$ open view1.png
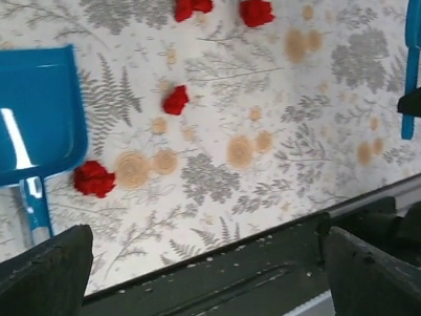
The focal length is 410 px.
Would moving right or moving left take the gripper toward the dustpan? Left
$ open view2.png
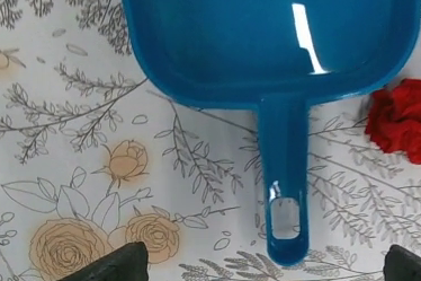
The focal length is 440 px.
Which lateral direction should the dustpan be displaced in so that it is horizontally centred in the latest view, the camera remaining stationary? Left
